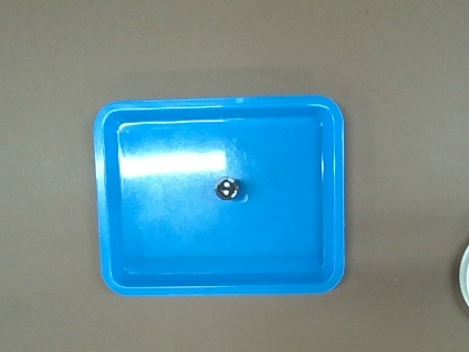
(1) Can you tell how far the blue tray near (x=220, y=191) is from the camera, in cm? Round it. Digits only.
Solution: 56
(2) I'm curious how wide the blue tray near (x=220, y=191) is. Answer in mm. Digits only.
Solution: 332
